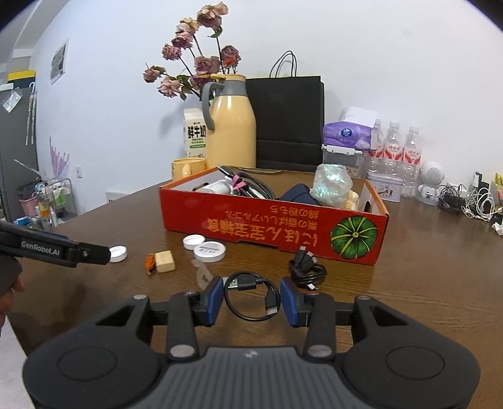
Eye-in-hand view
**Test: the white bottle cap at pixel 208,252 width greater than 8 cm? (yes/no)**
No

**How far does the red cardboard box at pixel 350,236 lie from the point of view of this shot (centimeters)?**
26.7 cm

